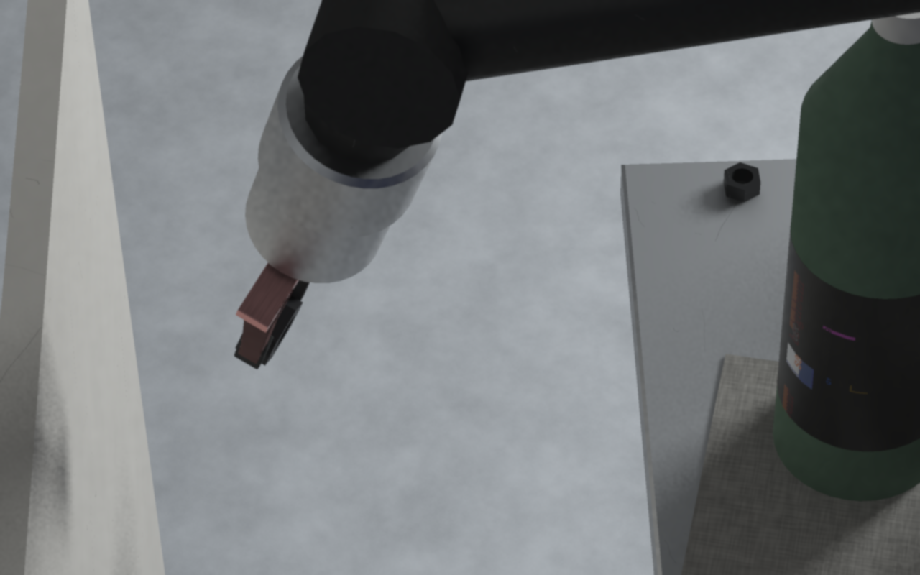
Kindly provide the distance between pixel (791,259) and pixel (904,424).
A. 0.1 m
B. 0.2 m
A
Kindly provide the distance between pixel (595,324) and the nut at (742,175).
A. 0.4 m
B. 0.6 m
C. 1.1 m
C
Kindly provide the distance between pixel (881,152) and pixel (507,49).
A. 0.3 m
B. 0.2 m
A
